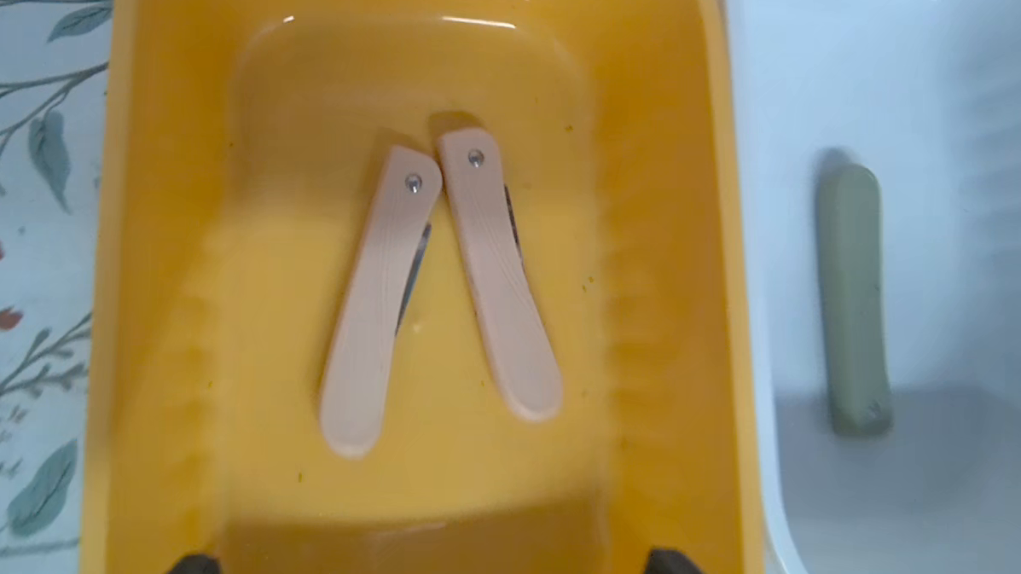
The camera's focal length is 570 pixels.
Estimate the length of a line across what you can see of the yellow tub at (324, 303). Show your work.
Actual span ≈ 16.4 cm
Edge pixels: (96, 302), (745, 305)
Apparent span = sqrt((745 - 96)^2 + (305 - 302)^2) = 649 px
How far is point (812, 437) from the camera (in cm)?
20.6
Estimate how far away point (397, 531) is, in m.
0.190
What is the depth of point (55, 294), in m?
0.190
